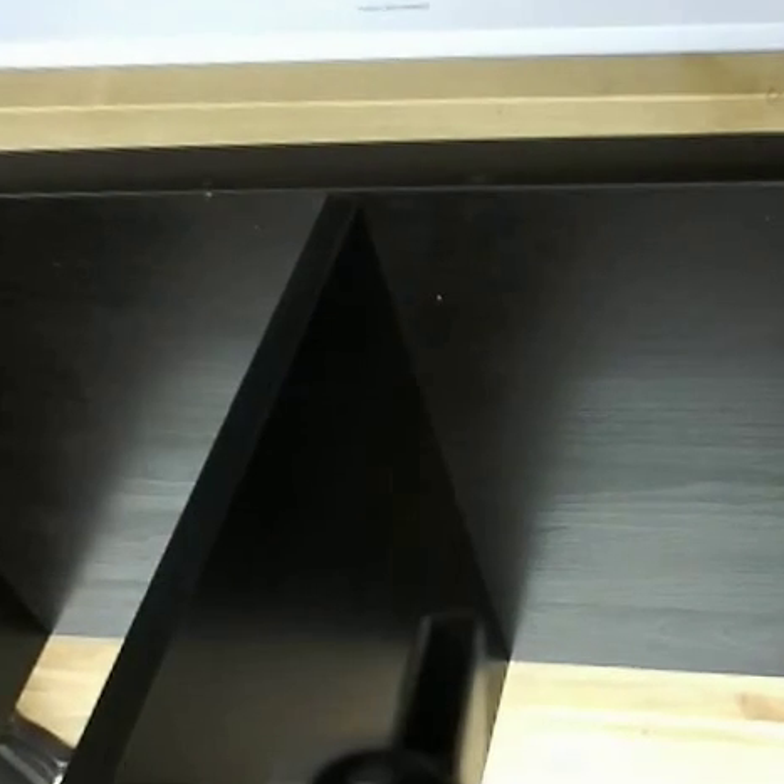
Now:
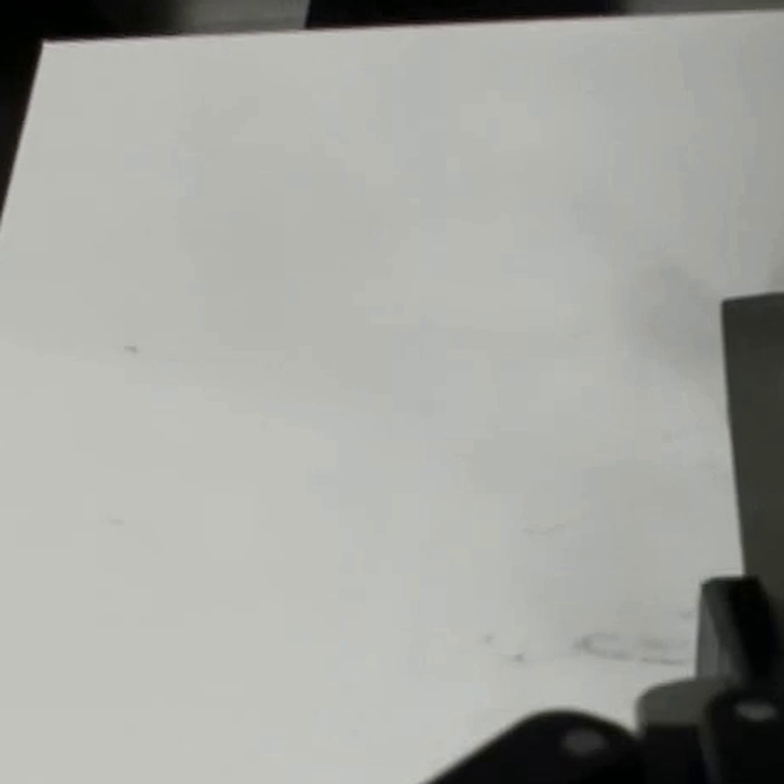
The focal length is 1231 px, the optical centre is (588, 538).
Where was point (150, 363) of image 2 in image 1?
out of view
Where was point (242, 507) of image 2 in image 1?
out of view
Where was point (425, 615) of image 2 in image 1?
out of view
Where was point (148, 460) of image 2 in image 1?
out of view
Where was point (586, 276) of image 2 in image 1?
out of view
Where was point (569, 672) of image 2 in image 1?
out of view
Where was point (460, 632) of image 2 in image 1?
out of view
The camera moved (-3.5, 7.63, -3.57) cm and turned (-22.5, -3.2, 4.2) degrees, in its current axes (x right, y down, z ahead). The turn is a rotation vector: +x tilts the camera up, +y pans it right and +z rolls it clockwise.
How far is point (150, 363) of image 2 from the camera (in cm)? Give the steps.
Same point in image 1: out of view, so can't triangulate
Depth ≈ 23.7 cm
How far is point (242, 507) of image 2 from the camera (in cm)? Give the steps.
Same point in image 1: out of view, so can't triangulate
Depth ≈ 22.5 cm
